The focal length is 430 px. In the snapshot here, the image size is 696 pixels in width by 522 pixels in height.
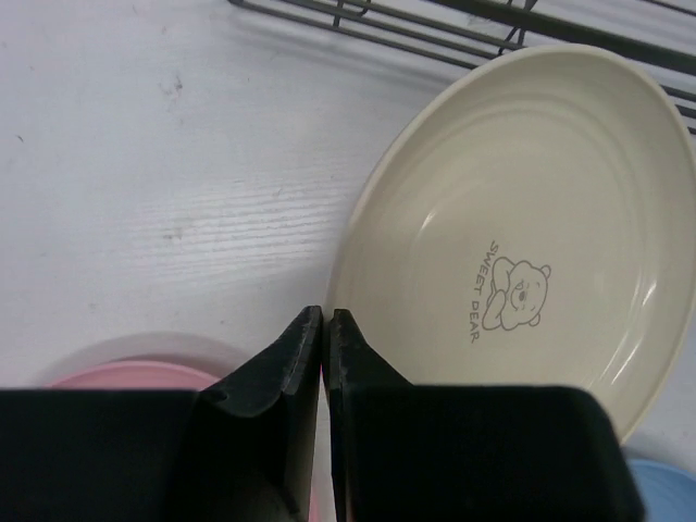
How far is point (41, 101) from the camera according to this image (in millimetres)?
240

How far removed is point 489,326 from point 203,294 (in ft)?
0.529

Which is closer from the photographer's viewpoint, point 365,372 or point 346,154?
point 365,372

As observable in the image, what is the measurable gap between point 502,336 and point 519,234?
0.048 m

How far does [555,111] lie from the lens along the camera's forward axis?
0.564 ft

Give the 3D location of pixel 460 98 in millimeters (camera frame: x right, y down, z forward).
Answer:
(42, -61, 152)

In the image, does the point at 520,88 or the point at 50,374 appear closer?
the point at 520,88

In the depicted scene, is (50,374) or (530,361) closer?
(530,361)

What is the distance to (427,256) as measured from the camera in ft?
0.573

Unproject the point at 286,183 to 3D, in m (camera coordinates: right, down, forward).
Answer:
(-0.034, -0.051, 0.256)

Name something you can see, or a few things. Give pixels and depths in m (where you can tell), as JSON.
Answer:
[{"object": "cream plate", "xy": [522, 218], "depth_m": 0.185}, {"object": "dark wire dish rack", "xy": [435, 25]}, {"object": "pink plate", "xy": [131, 375], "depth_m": 0.233}]

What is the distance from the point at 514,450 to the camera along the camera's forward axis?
3.1 cm

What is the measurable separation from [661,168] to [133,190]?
27.3 cm

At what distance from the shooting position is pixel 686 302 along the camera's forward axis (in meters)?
0.207

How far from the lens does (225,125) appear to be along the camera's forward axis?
0.251 m

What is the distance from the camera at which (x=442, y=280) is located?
0.179 metres

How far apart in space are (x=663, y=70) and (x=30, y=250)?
40.8 cm

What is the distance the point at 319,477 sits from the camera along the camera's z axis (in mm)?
261
